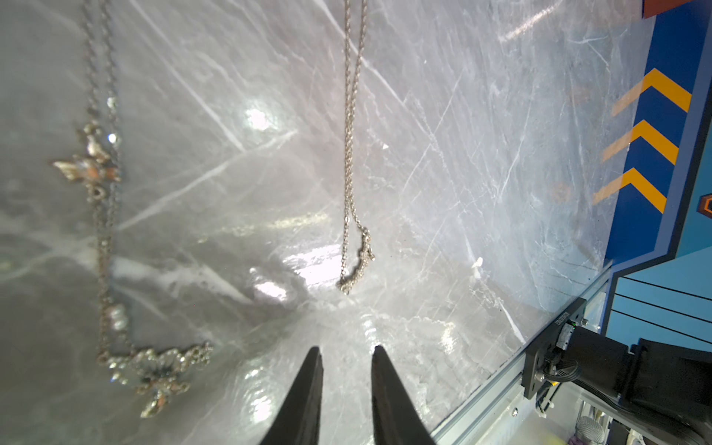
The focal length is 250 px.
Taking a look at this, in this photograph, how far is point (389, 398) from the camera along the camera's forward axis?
2.71 inches

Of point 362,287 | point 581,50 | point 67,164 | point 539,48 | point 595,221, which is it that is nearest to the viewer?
point 67,164

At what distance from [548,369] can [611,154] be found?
0.998ft

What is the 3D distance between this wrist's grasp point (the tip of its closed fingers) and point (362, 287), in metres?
0.036

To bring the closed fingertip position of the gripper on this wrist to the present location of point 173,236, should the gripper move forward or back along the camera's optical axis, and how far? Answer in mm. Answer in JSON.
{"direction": "back", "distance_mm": 18}

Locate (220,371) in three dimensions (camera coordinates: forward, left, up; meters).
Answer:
(0.092, 0.047, -0.053)

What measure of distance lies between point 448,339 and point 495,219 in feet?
0.307

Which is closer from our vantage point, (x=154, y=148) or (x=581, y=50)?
(x=154, y=148)

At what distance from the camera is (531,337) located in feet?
0.973

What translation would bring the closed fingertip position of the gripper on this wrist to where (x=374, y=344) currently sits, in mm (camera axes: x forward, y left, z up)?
(43, -14, -15)

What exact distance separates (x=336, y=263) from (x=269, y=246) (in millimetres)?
33

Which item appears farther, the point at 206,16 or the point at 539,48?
the point at 539,48

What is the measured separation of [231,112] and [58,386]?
3.41 inches

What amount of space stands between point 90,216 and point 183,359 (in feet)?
0.165

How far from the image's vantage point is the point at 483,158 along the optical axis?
0.558ft

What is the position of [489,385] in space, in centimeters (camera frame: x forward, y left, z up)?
(24.7, -14.1, -15.6)

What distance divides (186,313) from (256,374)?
38mm

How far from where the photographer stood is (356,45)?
10.2 cm

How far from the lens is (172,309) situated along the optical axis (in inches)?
3.15

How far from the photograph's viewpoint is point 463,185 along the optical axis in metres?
0.162

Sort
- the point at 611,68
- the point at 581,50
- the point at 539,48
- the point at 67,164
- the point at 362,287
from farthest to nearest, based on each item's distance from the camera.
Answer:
the point at 611,68
the point at 581,50
the point at 539,48
the point at 362,287
the point at 67,164

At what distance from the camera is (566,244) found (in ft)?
1.022

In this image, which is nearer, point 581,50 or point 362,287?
point 362,287

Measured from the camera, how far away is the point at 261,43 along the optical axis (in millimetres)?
82

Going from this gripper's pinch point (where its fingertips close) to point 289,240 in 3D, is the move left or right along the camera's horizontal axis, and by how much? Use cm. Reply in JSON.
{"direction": "left", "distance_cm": 2.3}

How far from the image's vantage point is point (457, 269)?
17.5 centimetres

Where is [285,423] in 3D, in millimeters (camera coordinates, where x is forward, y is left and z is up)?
(60, 15, -47)
